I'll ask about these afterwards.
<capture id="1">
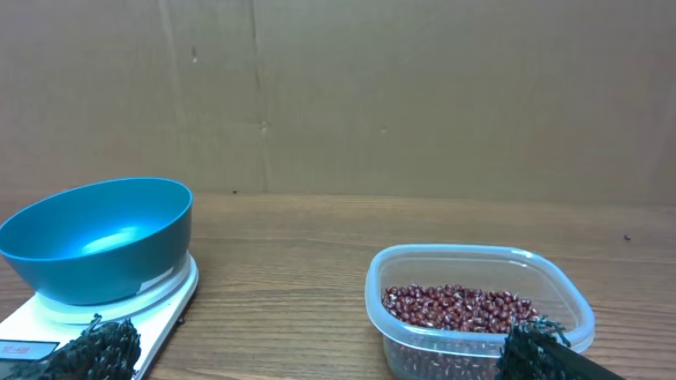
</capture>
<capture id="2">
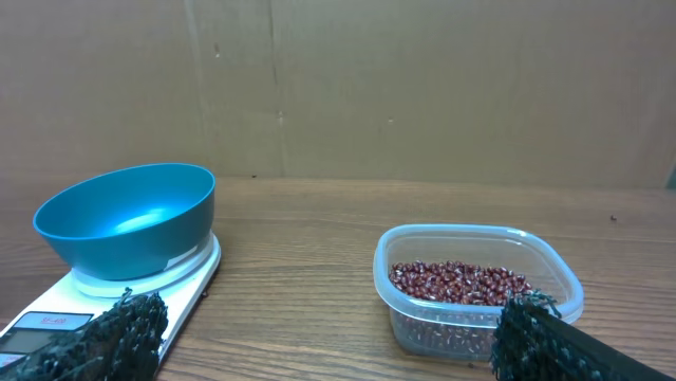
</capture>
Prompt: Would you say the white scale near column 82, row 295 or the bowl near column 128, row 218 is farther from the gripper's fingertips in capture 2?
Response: bowl

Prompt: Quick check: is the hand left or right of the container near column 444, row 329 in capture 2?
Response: left

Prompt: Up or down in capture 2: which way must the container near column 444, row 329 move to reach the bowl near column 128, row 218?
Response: up

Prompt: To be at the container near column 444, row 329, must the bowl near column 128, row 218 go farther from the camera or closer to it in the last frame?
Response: closer

